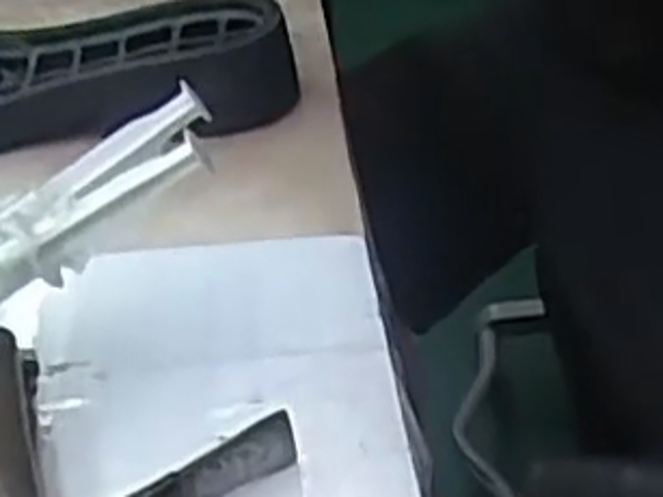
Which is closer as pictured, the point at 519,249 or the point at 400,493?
the point at 400,493

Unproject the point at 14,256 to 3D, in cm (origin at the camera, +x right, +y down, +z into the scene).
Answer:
(-9.9, 0.2, 42.0)

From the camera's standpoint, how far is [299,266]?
52.9 centimetres

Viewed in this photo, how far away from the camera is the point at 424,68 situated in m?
1.037

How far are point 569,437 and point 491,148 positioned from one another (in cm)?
58.4

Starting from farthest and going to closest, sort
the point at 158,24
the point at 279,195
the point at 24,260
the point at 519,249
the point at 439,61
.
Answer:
the point at 519,249
the point at 439,61
the point at 158,24
the point at 279,195
the point at 24,260

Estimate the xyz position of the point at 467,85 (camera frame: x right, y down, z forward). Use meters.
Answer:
(0.111, -0.134, 1.035)

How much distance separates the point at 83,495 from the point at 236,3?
298mm

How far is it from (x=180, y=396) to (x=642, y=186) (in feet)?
2.444

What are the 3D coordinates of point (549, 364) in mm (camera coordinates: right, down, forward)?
(264, 141, 1533)

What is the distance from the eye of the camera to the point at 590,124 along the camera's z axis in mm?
1040

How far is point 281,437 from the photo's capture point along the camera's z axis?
0.431 meters

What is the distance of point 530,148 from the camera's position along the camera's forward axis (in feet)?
3.465

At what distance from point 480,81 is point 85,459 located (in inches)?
25.53

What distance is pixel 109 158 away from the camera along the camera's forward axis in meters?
0.438

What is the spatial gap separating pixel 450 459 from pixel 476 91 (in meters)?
0.579

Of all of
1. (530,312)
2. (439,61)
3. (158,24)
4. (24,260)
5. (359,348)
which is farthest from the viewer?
(530,312)

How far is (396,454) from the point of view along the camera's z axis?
43.8 cm

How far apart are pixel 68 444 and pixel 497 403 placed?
3.557ft

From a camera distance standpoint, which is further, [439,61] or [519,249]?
[519,249]

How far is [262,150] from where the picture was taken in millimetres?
605

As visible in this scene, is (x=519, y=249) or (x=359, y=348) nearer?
(x=359, y=348)

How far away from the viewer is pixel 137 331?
49.4cm
